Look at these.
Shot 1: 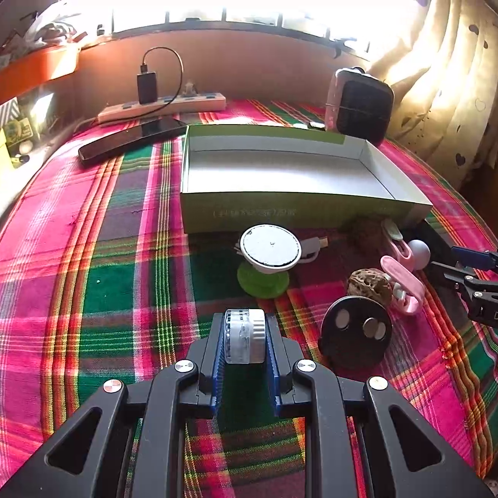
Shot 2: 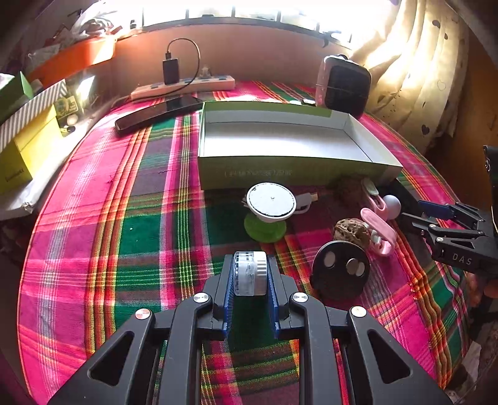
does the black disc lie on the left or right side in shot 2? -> right
